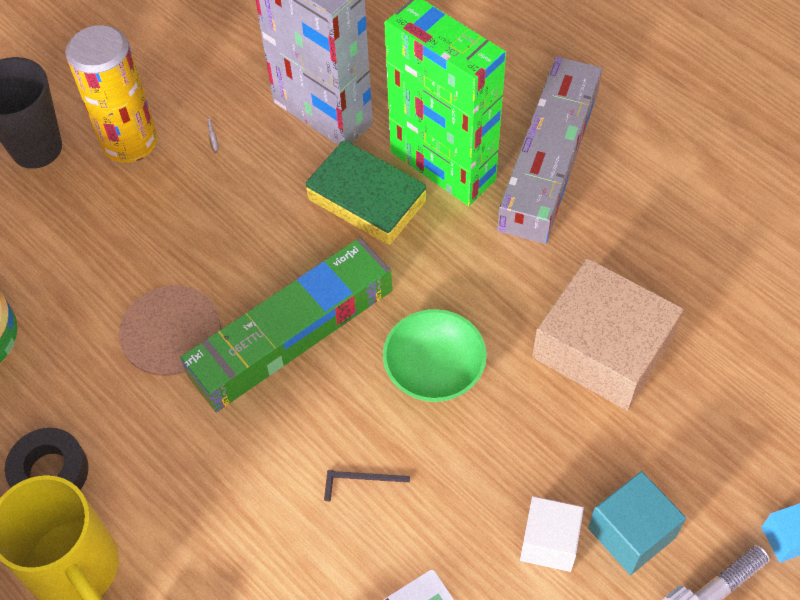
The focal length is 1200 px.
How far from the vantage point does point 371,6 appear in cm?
120.9

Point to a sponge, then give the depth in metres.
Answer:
(366, 192), 1.062 metres

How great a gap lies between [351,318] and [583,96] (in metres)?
0.299

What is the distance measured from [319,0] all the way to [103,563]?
47.0cm

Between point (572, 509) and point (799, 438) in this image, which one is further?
point (799, 438)

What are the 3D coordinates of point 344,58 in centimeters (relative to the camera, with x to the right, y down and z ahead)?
(-4.7, -20.5, 101.9)

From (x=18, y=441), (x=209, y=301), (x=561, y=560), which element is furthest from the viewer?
(x=209, y=301)

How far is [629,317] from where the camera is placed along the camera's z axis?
0.965 metres

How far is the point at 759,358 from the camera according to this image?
39.34 inches

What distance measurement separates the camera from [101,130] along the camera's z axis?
1.073 metres

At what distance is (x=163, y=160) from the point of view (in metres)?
1.117

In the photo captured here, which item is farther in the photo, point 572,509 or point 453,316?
point 453,316

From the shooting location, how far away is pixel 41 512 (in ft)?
2.964

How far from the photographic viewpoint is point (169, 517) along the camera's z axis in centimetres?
94.1

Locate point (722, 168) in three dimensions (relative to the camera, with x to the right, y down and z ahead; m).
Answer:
(0.295, -0.120, 1.098)

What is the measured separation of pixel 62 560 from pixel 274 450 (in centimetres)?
20.0

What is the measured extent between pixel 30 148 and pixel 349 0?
0.331 m

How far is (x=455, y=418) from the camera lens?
978mm

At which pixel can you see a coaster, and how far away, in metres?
(166, 328), 1.022 metres
